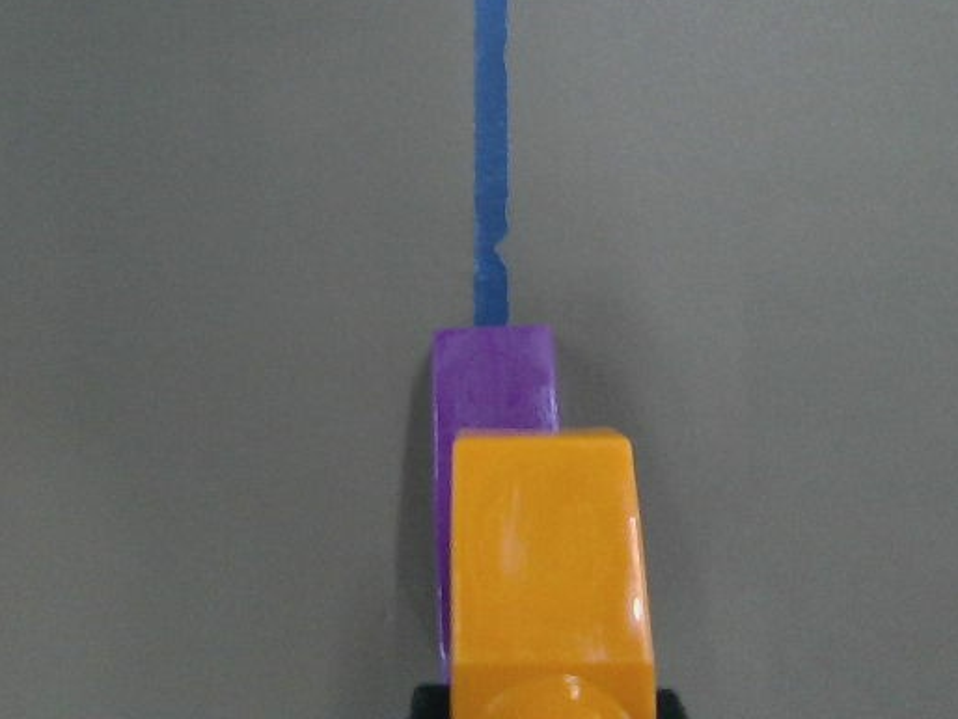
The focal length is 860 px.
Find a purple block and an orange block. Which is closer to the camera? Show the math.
Purple block: pixel (492, 373), depth: about 21.7 cm
Orange block: pixel (550, 587), depth: about 15.4 cm
Comparison: 15.4 < 21.7
Answer: orange block
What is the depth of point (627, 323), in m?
0.243
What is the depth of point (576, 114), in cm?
25.1
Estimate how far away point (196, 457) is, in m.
0.241
